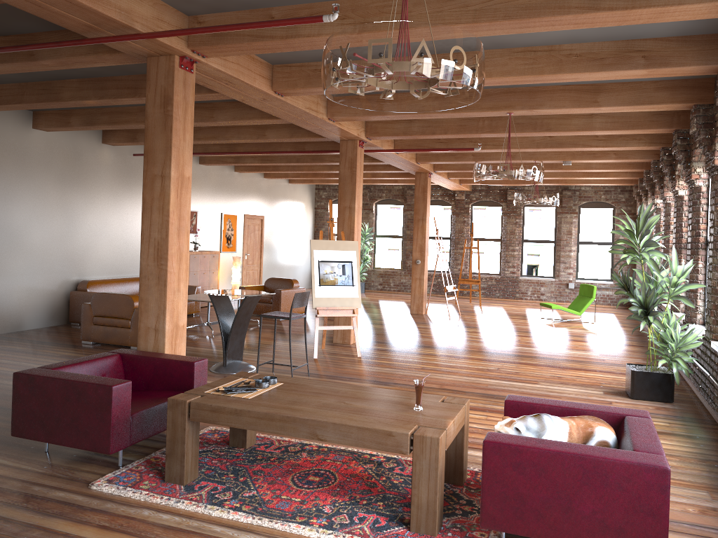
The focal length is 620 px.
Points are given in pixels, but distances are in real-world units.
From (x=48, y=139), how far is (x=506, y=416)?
8.94m

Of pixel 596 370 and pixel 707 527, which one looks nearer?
pixel 707 527

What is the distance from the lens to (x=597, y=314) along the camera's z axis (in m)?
14.8

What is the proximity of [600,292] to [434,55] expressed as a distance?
15.5 meters

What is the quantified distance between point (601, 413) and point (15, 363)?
652cm

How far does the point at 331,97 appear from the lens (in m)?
3.23

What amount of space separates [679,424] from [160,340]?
4.71 m

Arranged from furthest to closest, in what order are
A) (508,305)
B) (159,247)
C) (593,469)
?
(508,305) > (159,247) > (593,469)

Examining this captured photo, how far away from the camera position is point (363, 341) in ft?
31.7

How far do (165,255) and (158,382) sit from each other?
1.04 m

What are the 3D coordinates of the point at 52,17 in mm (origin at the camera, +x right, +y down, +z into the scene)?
(-2160, -1573, 4373)

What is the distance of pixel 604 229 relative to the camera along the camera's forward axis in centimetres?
1688

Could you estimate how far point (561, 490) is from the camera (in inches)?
119

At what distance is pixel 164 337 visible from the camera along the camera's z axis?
5187 mm

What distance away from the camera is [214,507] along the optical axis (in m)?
3.57

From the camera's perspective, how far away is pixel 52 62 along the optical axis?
18.8ft

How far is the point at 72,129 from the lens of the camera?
9588 mm

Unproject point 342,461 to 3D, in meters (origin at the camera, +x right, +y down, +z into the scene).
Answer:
(-0.12, 1.56, 4.39)

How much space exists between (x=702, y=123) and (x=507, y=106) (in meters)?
2.01

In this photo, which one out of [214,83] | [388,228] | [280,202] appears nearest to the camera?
[214,83]

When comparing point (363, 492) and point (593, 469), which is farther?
point (363, 492)

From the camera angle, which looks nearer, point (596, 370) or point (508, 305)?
point (596, 370)

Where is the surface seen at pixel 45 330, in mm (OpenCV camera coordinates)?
(-4855, 1404, 9611)
